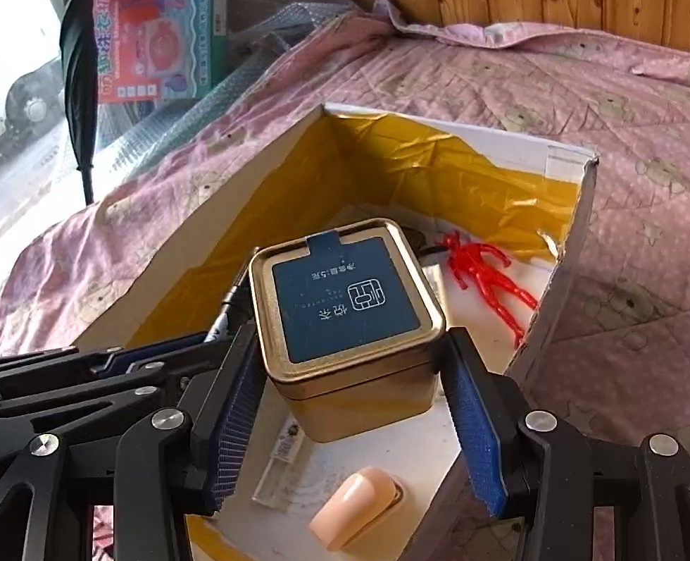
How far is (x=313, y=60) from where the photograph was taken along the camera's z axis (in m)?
0.607

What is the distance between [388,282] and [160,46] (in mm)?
746

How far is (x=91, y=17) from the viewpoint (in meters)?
0.556

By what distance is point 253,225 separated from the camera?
32.1 centimetres

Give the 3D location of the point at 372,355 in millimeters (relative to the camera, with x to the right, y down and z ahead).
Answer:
(7, 18, 105)

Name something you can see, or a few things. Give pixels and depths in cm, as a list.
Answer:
- folded dark umbrella [77, 53]: 54.2 cm

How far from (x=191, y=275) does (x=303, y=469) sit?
0.506 ft

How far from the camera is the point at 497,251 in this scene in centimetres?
32.5

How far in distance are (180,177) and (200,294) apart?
25.9 cm

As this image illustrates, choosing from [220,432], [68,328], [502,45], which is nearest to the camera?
[220,432]

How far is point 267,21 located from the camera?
0.616 meters

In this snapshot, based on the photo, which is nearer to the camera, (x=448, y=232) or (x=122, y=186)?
(x=448, y=232)

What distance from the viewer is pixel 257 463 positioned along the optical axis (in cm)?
28.1

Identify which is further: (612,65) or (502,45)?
(502,45)

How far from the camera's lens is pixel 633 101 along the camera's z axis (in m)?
0.408

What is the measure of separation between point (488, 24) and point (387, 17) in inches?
6.86

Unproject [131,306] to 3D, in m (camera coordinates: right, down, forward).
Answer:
(-0.139, 0.020, 0.259)

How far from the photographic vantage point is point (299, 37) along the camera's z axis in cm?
61.8
